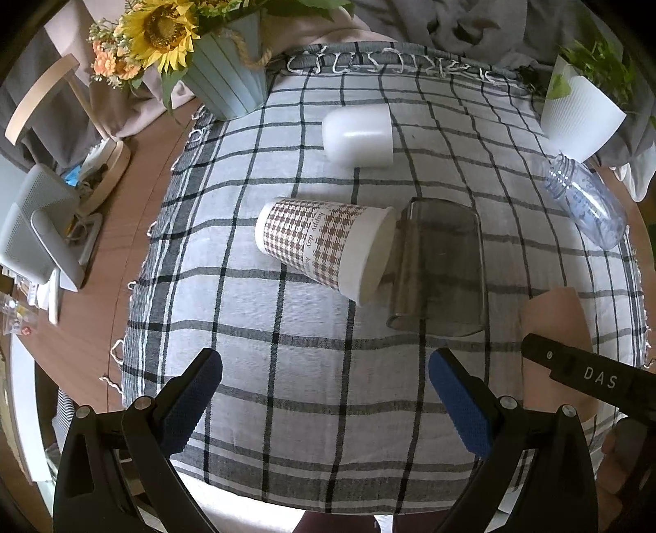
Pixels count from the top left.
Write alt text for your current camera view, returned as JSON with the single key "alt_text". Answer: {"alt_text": "Wide-angle view of gripper jaws above a checked tablecloth with cups lying on their sides, a clear bottle, and potted flowers and greenery at the edges."}
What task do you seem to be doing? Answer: Probably picking up or arranging cups
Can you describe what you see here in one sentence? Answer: Two gripper jaws with dark blue pads reach over a table covered with a checked cloth, where several cups and a clear bottle lie on their sides near potted flowers and a plant.
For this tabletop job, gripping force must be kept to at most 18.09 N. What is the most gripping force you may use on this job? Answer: 18.09 N
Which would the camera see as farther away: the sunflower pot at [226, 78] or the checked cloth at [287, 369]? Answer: sunflower pot
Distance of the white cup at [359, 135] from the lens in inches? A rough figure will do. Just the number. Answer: 8
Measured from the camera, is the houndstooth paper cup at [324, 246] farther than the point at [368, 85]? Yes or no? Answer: No.
